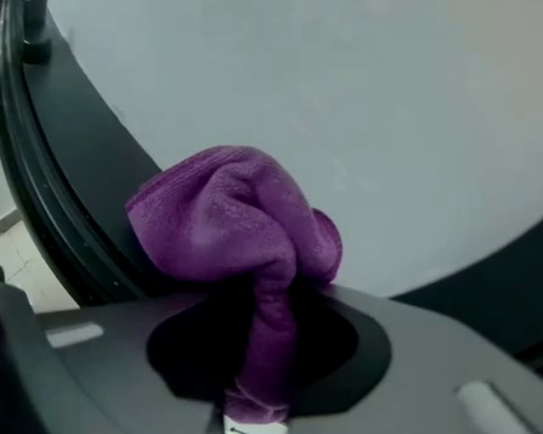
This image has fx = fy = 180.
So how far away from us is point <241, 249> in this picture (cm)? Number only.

8.3

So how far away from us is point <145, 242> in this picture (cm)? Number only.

8.4

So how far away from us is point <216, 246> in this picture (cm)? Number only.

8.2

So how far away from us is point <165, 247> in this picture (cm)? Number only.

8.6

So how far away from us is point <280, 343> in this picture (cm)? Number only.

8.9

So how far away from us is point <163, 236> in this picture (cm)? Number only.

8.4

